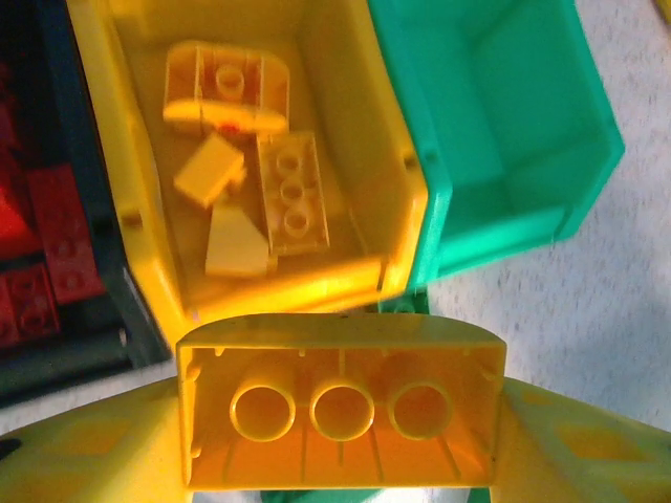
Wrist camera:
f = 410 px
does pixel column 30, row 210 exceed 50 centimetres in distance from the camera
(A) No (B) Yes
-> (A) No
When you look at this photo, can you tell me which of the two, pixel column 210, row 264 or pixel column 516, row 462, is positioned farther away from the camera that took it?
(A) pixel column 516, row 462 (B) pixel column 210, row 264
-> (B) pixel column 210, row 264
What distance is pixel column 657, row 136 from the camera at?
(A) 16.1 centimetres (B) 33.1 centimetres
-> (B) 33.1 centimetres
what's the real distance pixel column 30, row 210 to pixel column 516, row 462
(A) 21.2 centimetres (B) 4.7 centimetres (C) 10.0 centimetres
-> (A) 21.2 centimetres
